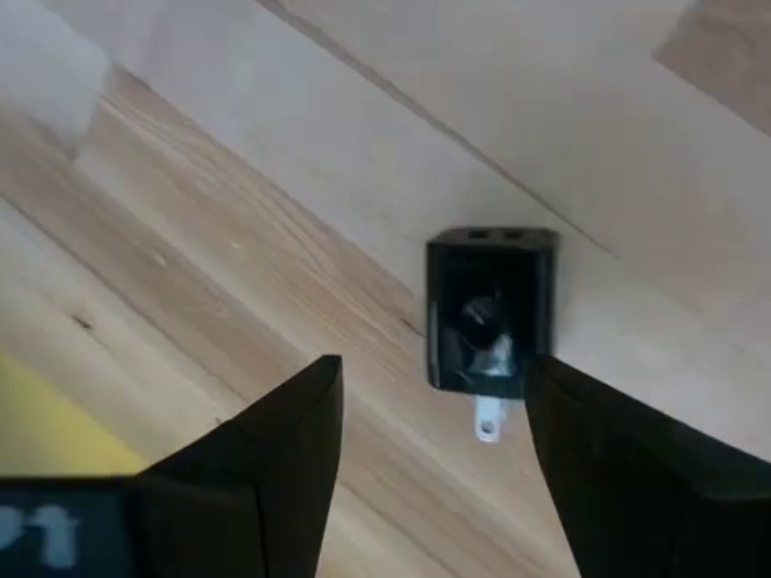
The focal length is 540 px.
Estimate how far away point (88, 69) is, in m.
0.188
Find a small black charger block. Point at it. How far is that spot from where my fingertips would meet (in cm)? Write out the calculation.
Where the fingertips would meet: at (440, 380), depth ~ 11.0 cm
Small black charger block: at (491, 264), depth ~ 12.4 cm
Ahead = object depth - fingertip depth = 12.4 - 11.0 = 1.4 cm
Right of the fingertips ~ 1.3 cm
Down from the fingertips ~ -2.4 cm
Distance = sqrt(ahead**2 + right**2 + down**2) = sqrt(1.4**2 + 1.3**2 + (-2.4)**2) = 3.1 cm
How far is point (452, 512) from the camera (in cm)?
18.1
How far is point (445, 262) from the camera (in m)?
0.128
